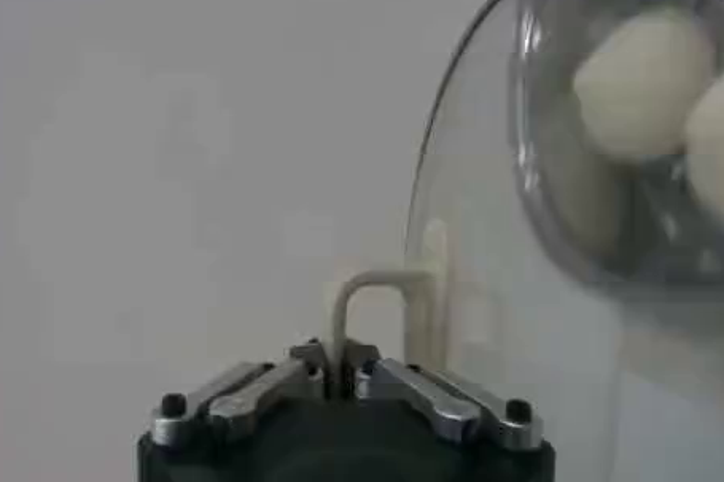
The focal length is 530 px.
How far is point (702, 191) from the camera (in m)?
0.189
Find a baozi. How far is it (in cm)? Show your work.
Position in the image: (642, 77)
Opposite edges: (606, 155), (675, 10)
Size in pixels = sqrt((675 - 606)**2 + (155 - 10)**2) = 161 px
Real size ~ 7.5 cm
Depth = focal length * real size / size in pixels = 530 * 7.5 / 161 = 24.7 cm
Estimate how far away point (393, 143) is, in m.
0.544
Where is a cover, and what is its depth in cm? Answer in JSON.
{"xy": [498, 355], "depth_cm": 54.7}
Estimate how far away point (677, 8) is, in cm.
25.6
